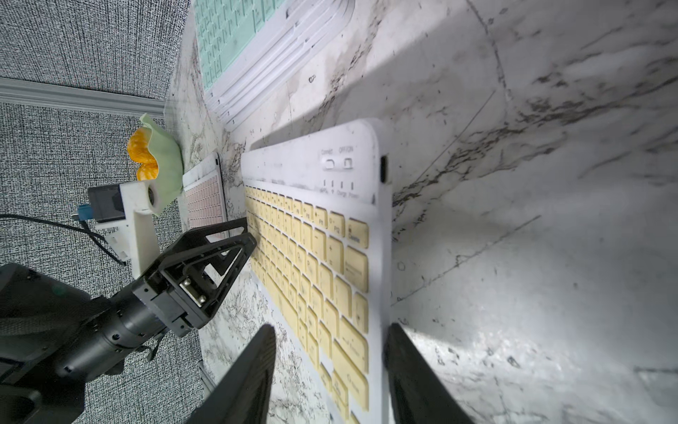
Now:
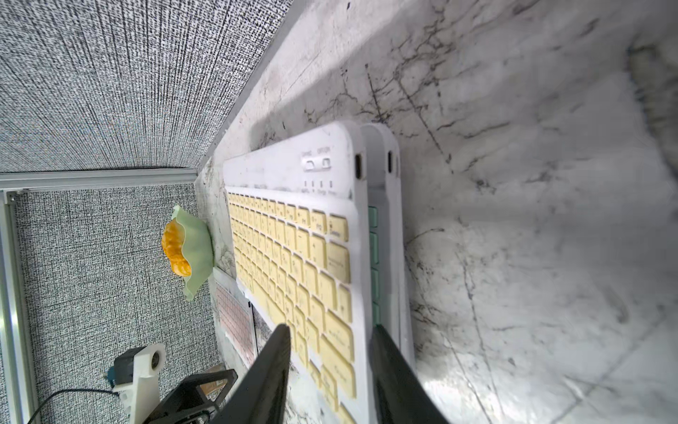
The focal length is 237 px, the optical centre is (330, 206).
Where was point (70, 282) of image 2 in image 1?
[22, 199]
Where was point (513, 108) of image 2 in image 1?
out of view
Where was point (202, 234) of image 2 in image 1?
[170, 141]
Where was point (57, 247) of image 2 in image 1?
[8, 161]
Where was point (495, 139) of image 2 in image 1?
out of view
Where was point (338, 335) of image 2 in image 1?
moved
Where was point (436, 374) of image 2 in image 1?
out of view
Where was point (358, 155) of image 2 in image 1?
moved
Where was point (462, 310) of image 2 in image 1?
out of view
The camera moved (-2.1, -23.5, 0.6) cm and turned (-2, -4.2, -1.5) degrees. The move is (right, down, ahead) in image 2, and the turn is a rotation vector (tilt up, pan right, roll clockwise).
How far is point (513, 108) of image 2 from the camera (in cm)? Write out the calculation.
Same point in image 1: out of view, so can't triangulate
Depth by eye: about 9.2 cm
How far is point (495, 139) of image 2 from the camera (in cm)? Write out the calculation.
Same point in image 1: out of view, so can't triangulate
Depth by eye: about 9.8 cm
